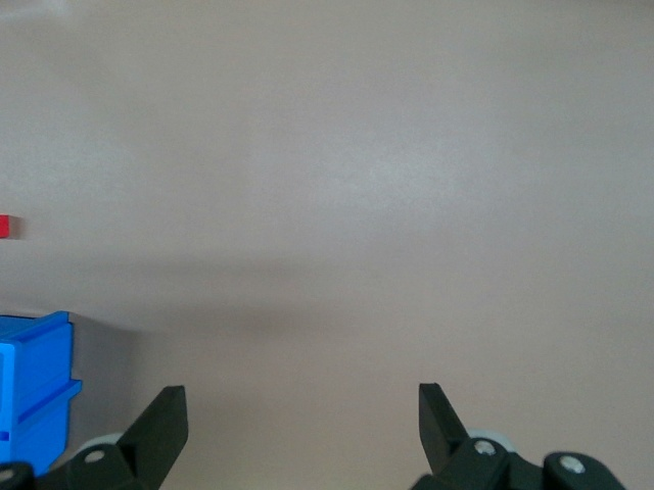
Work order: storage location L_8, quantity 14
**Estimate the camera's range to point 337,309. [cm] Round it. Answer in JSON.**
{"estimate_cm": 65}

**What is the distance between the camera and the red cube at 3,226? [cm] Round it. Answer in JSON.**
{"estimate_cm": 63}

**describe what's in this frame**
A mostly bare, light grey-beige surface with black gripper fingers at the bottom, part of a blue plastic container at lower left and a small red block-like object at the left edge.

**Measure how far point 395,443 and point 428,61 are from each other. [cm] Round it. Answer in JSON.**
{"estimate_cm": 63}

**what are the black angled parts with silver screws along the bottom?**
gripper fingers

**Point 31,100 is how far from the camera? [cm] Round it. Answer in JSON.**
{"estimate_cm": 61}

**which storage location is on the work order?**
The storage location is L_8.

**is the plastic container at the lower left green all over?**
No, it's blue.

